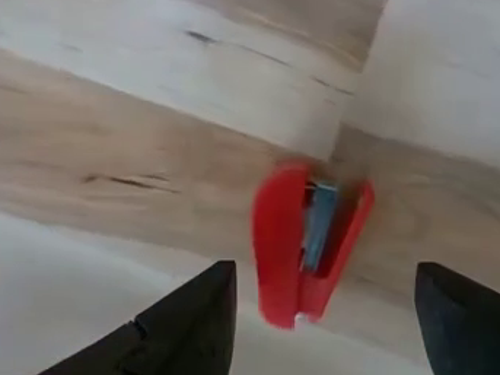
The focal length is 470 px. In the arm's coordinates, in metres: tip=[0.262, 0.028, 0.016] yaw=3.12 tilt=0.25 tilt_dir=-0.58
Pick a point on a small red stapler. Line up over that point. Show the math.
Small red stapler: at (308, 241)
Spot straight below the gripper: (340, 285)
Error right in the picture ≈ -0.008 m
Error up in the picture ≈ 0.010 m
Picture right, in the arm's axes = (cos(yaw), sin(yaw)) = (cos(3.12), sin(3.12)) = (-1.000, 0.022)
Picture up, in the arm's axes = (-sin(yaw), cos(yaw)) = (-0.022, -1.000)
Move = error right · picture right + error up · picture up = -0.008 · (-1.000, 0.022) + 0.010 · (-0.022, -1.000) = (0.008, -0.010) m
Target = tip + move = (0.262, 0.028) + (0.008, -0.010) = (0.270, 0.018) m
Length of the move = √(0.008² + (-0.010)²) = 0.013 m
Lined up before the move (within 0.02 m)? 0.013 < 0.02, so yes
